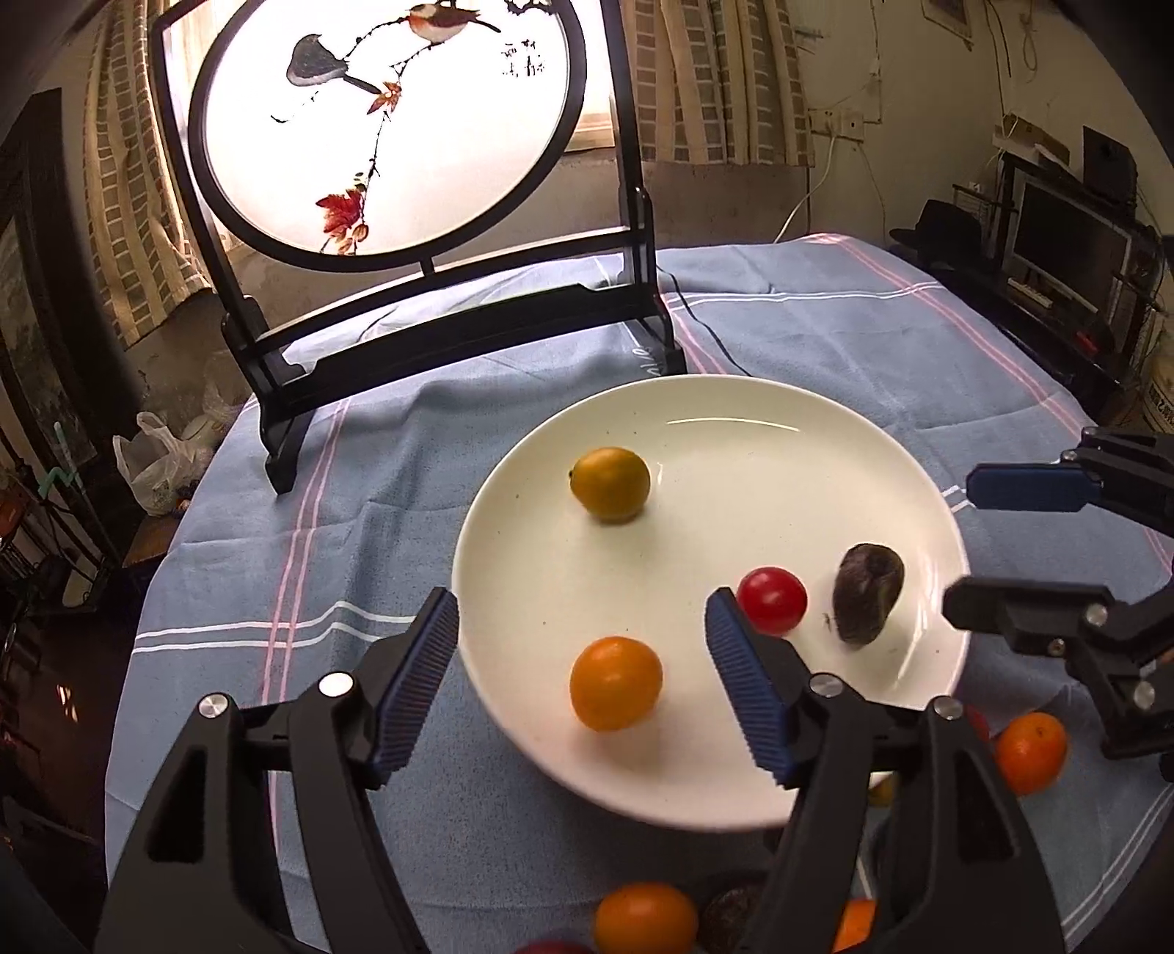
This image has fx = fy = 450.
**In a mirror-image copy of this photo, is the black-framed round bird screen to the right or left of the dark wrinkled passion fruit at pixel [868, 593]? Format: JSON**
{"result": "right"}

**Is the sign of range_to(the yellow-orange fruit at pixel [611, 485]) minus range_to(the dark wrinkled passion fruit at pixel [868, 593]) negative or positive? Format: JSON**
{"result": "positive"}

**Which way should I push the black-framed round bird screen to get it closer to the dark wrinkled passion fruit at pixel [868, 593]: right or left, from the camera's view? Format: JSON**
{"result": "right"}

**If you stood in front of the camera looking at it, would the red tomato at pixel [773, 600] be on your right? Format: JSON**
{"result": "no"}

